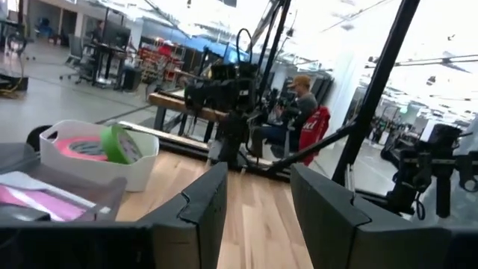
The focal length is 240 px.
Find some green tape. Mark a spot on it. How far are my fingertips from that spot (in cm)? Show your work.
Where the fingertips would meet: at (263, 179), depth ≈ 11.0 cm
Green tape: at (120, 148), depth ≈ 46.1 cm
Forward = object depth - fingertip depth = 46.1 - 11.0 = 35.1 cm
Right of the fingertips ≈ -24.0 cm
Down from the fingertips ≈ 0.3 cm
Total distance = sqrt(forward^2 + right^2 + down^2) = sqrt(35.1^2 + (-24.0)^2 + 0.3^2) = 42.5 cm
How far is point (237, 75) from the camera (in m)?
0.615
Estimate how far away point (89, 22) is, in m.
4.713
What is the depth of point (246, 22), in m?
4.533
